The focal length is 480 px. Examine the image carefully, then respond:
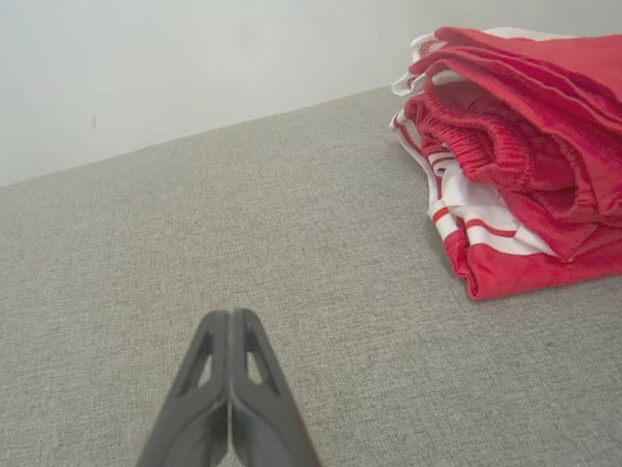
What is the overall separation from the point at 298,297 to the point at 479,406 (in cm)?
9.3

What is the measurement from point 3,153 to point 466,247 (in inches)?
24.20

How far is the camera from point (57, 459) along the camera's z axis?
0.172m

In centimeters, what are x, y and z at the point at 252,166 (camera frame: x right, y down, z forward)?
(-4.4, -4.9, 35.9)

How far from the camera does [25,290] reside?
26.2cm

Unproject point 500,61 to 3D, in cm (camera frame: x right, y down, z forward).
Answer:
(8.3, -7.5, 23.7)

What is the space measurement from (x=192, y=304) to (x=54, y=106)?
48.7 cm

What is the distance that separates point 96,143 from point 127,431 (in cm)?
53.0

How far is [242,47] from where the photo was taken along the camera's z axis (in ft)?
2.019

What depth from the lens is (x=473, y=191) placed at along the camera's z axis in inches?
9.59

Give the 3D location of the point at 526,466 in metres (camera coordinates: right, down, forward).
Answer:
(0.075, 0.080, 0.162)

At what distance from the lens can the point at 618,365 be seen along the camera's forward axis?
190mm

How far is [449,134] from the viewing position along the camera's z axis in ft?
0.864

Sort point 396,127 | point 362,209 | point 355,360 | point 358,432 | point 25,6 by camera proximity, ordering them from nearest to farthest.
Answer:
point 358,432, point 355,360, point 362,209, point 396,127, point 25,6

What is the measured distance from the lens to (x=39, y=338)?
22.6 cm

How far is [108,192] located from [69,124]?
0.308 meters

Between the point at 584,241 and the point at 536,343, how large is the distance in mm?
51

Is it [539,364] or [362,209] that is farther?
[362,209]

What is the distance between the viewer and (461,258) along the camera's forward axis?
0.749ft

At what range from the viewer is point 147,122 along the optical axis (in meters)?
0.628

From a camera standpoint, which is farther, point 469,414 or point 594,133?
point 594,133

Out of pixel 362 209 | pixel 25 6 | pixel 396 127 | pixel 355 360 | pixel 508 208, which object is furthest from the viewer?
pixel 25 6

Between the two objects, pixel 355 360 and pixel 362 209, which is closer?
pixel 355 360
